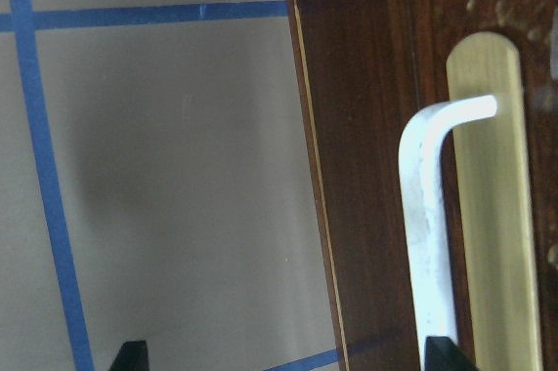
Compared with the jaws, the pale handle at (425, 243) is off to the right.
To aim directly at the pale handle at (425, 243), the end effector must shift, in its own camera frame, up.
